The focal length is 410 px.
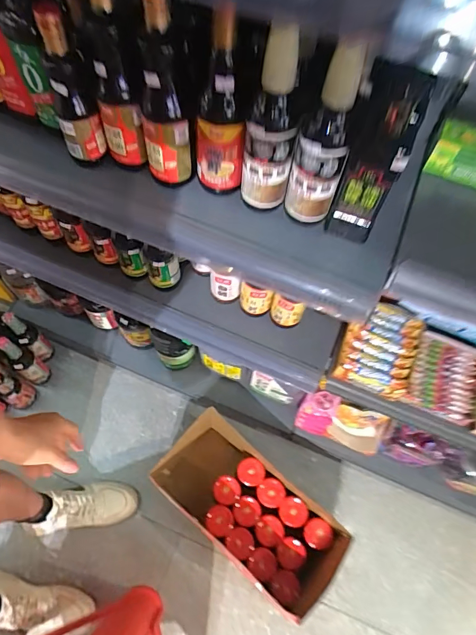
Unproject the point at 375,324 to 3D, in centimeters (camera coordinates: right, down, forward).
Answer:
(27.3, 1.3, 81.2)

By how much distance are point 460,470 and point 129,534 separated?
867mm

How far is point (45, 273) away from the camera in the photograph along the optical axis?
37.54 inches

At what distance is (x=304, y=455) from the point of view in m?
1.191

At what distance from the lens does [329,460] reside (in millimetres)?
1192

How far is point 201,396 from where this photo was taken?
1173mm

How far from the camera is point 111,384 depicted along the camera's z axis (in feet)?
4.213

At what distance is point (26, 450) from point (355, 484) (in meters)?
0.949

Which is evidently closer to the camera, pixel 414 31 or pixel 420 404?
pixel 414 31

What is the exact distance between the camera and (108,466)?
1165 mm

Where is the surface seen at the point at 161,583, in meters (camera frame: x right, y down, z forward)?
(-0.192, 0.674, 1.031)

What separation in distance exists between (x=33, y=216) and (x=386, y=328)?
30.89 inches

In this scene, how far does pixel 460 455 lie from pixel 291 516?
464 millimetres

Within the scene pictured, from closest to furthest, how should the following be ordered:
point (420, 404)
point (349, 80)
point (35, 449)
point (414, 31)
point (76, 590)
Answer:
1. point (414, 31)
2. point (349, 80)
3. point (35, 449)
4. point (420, 404)
5. point (76, 590)

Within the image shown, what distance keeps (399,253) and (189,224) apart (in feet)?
0.972

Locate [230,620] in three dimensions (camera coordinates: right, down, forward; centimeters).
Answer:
(-1.9, 74.6, 100.2)

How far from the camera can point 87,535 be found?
1.069 metres

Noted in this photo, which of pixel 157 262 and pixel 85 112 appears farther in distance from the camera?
pixel 157 262

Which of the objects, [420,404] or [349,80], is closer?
[349,80]

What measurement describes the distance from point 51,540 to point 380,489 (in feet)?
2.949

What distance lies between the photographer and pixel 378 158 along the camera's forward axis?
46.8 centimetres

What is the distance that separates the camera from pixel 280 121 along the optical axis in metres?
0.487

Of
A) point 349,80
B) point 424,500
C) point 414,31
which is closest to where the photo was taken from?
point 414,31
